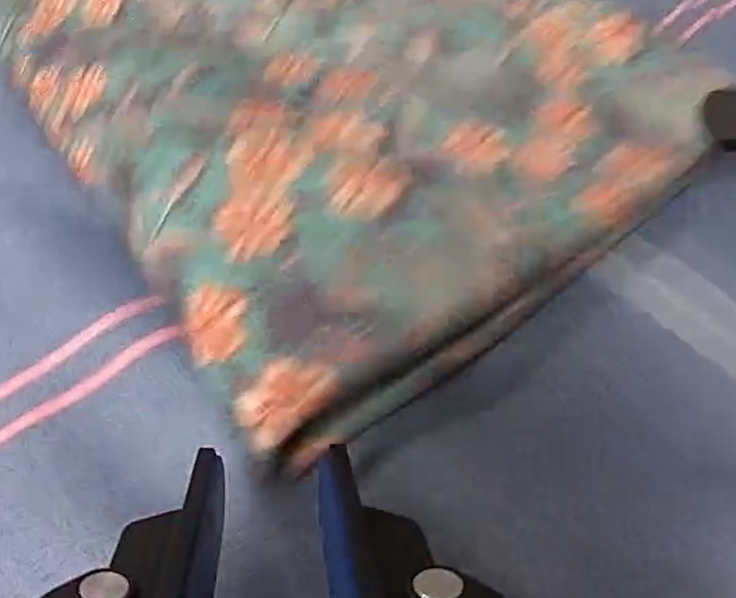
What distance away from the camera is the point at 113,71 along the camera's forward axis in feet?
0.695

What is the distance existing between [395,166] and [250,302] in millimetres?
58

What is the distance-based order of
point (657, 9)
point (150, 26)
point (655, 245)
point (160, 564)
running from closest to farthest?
1. point (160, 564)
2. point (655, 245)
3. point (150, 26)
4. point (657, 9)

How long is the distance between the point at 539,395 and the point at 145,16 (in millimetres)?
211

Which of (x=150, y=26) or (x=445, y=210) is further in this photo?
(x=150, y=26)

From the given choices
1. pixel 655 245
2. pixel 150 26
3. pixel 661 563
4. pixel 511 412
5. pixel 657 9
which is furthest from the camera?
pixel 657 9

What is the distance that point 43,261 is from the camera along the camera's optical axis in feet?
0.611

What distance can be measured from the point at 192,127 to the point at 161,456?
9.9cm

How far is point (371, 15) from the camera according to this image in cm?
23.5

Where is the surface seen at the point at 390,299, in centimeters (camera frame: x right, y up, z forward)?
(0.5, 0.0, 15.4)

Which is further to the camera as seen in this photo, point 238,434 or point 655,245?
point 655,245

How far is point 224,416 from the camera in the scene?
0.499 feet

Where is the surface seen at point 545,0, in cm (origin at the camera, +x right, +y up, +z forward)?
(8.0, 12.7, 24.4)

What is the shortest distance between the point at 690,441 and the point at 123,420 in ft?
0.497

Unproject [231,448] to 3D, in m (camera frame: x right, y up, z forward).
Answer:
(-0.033, -0.037, 0.148)

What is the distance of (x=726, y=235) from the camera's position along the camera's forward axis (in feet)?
0.675

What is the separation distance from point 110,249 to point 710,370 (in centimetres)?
19.1

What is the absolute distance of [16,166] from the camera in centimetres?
22.0

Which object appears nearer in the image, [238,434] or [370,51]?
[238,434]

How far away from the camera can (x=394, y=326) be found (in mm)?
150

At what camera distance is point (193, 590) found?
0.080 meters

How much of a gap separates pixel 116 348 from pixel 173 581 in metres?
0.097

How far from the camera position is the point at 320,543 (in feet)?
0.452
